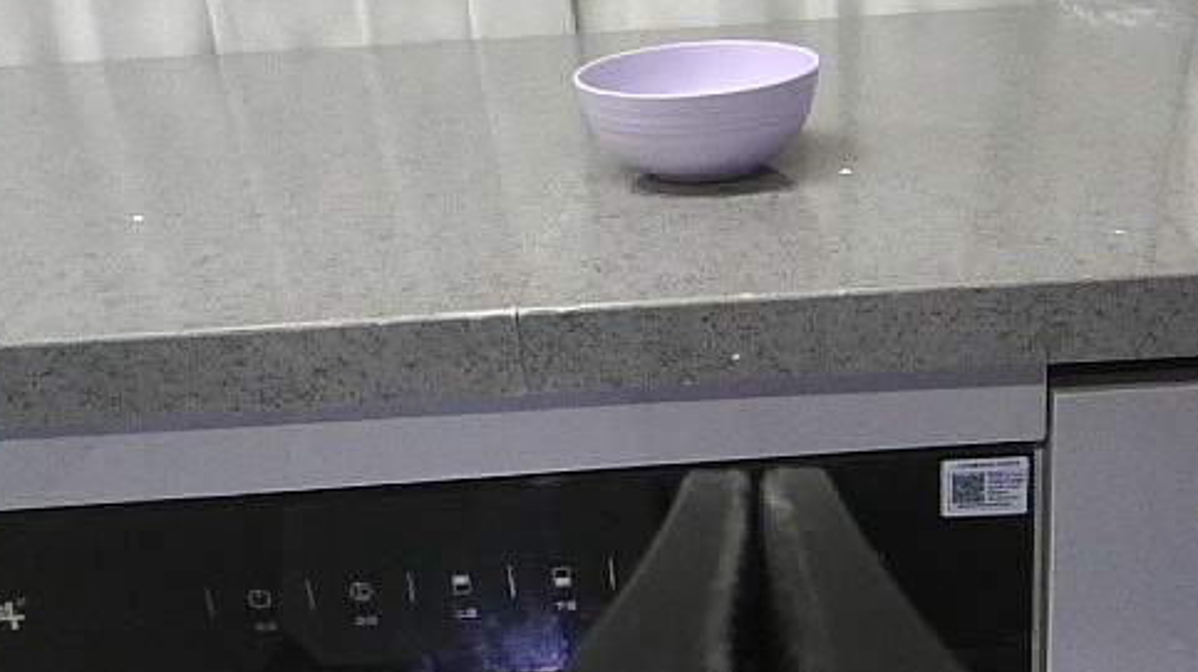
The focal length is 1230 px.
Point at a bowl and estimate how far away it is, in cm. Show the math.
Position in the image: (695, 107)
Opposite edges: (584, 110), (809, 110)
Apparent size = 809 - 584 = 225 px
Physical size ≈ 11.8 cm
Depth = focal length * physical size / apparent size = 1230 * 11.8 / 225 = 64.5 cm
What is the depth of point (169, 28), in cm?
112.9
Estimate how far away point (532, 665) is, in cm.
60.6
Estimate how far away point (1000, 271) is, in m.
0.527
